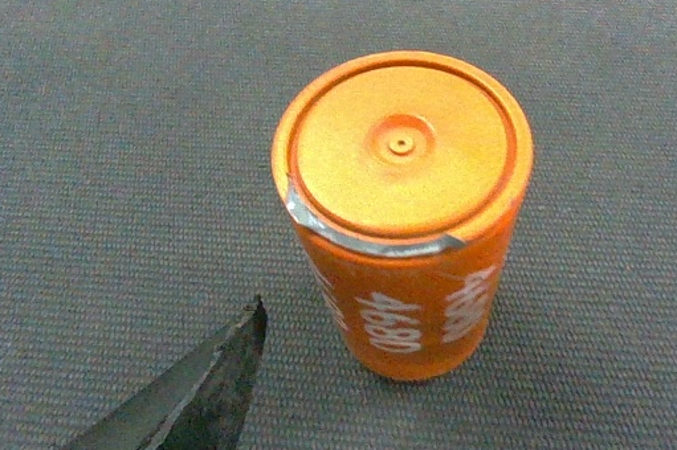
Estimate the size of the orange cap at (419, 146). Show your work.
Physical span ≈ 4.5 cm
Endpoints: (273, 146), (531, 146)
Span in the image = 531 − 273 = 258 px
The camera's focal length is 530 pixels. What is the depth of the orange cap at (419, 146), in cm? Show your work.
Depth = focal length × physical span / span in the image = 530 × 4.5 / 258 = 9.2 cm
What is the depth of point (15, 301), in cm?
16.7
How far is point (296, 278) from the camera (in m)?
0.17
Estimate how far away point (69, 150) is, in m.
0.20
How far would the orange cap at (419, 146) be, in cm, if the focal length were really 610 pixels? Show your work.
Depth = focal length × physical span / span in the image = 610 × 4.5 / 258 = 10.6 cm
